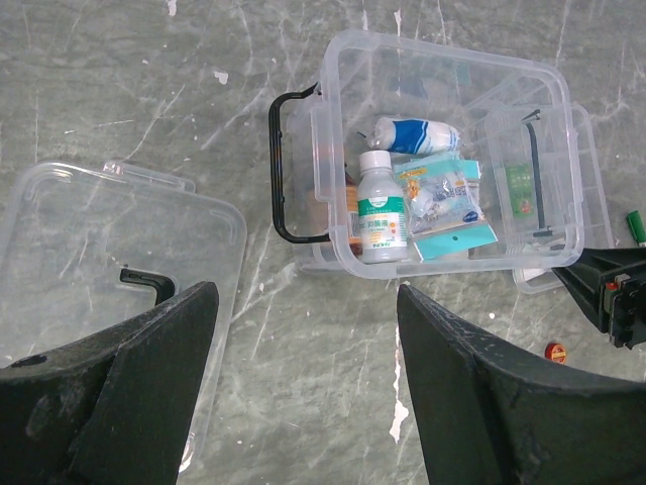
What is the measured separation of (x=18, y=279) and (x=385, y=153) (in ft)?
1.011

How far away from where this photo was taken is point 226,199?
343 mm

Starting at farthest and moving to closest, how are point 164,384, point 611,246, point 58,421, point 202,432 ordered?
point 611,246 → point 202,432 → point 164,384 → point 58,421

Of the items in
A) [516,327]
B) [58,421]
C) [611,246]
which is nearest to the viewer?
[58,421]

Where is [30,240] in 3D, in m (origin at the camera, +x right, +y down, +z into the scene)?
(-0.217, -0.003, 0.291)

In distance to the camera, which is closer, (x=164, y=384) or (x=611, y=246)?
(x=164, y=384)

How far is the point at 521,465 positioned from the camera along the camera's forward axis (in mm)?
64

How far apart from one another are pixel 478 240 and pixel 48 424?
1.182 ft

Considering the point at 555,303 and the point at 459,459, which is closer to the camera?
the point at 459,459

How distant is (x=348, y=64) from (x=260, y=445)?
0.313 meters

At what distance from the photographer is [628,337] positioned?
34.9 cm

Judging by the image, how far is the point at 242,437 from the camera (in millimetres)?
330

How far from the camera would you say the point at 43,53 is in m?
0.305

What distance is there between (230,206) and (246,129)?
7.2 centimetres

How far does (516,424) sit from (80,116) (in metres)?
0.357

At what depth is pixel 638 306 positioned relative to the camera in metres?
0.330

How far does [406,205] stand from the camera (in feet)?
1.194

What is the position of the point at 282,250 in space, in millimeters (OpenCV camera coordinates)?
(-36, 4, 356)

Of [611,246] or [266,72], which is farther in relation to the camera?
[611,246]

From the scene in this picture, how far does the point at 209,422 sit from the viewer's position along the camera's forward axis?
322 millimetres

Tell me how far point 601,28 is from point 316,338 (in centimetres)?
56.8

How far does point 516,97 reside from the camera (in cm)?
35.1

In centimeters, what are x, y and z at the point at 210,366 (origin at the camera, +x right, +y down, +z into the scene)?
(-9.3, 10.0, 32.7)
